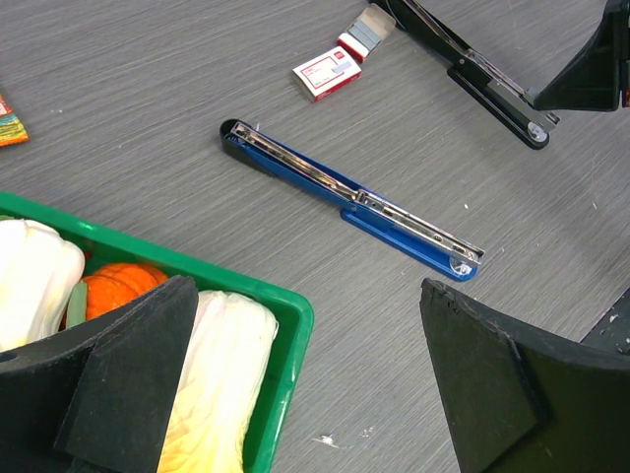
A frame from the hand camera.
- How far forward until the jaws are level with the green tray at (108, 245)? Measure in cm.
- 8.8 cm
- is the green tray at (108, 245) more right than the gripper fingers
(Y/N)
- N
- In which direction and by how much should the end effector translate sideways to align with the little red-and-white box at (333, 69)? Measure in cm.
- right by 2.5 cm
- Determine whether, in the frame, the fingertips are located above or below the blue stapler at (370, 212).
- below
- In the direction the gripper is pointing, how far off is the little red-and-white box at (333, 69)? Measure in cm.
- 32.6 cm
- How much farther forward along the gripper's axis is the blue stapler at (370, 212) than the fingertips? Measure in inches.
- 6.8 in
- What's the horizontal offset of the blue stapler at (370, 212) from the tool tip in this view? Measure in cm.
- right by 5.7 cm
